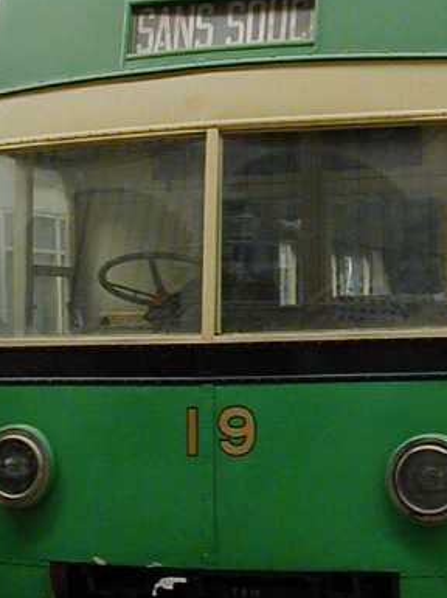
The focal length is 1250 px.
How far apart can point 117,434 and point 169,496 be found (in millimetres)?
283

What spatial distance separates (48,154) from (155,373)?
0.94m

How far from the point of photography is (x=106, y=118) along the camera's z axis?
4.50 meters

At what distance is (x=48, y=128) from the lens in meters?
4.60

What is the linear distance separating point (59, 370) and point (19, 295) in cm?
35

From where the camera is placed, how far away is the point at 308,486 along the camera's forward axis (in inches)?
162

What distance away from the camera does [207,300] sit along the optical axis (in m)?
4.27

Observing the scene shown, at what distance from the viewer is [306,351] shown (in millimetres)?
4168

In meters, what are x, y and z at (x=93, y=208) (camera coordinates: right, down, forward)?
(-0.47, -0.33, 4.54)

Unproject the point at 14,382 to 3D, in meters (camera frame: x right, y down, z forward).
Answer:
(-0.74, 0.29, 4.51)

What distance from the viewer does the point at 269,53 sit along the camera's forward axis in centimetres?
432

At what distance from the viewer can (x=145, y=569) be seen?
14.5ft

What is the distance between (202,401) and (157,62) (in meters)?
1.22

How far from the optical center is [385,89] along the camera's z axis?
4203 millimetres

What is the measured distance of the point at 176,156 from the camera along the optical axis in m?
4.41

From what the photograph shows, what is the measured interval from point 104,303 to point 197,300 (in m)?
0.38

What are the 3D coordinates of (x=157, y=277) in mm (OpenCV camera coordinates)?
(-231, -77, 4417)

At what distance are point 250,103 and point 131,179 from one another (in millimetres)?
523
